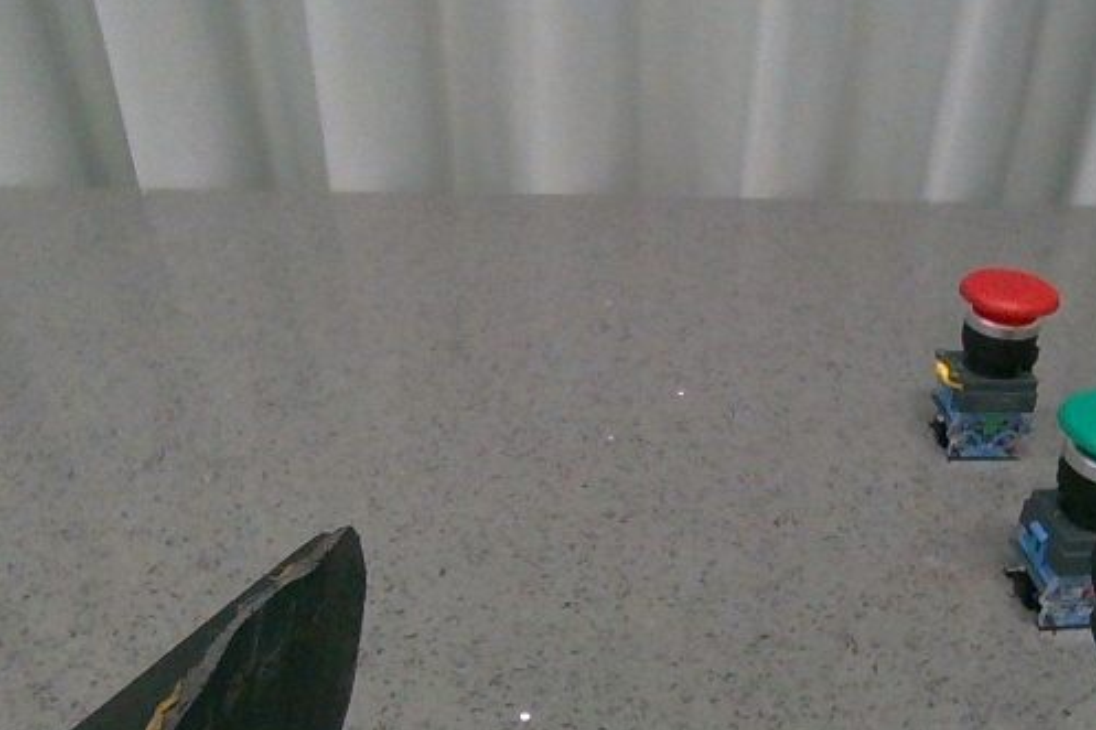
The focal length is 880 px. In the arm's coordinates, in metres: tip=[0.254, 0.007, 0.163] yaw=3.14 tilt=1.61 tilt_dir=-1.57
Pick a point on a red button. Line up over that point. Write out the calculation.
Red button: pixel (1008, 296)
Spot straight below the gripper: below the picture
Error right in the picture ≈ 0.143 m
Error up in the picture ≈ 0.239 m
Picture right, in the arm's axes = (cos(yaw), sin(yaw)) = (cos(3.14), sin(3.14)) = (-1.000, 0.002)
Picture up, in the arm's axes = (-sin(yaw), cos(yaw)) = (-0.002, -1.000)
Move = error right · picture right + error up · picture up = 0.143 · (-1.000, 0.002) + 0.239 · (-0.002, -1.000) = (-0.143, -0.239) m
New position = tip + move = (0.254, 0.007) + (-0.143, -0.239) = (0.111, -0.232) m
Length of the move = √((-0.143)² + (-0.239)²) = 0.279 m
Lined up before moving (within 0.02 m)? 0.279 ≥ 0.02, so no
